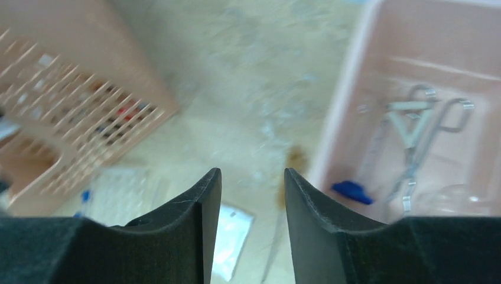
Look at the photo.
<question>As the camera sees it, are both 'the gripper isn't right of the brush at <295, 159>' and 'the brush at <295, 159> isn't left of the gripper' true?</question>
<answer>yes</answer>
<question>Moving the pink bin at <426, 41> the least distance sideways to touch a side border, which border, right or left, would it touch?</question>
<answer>right</answer>
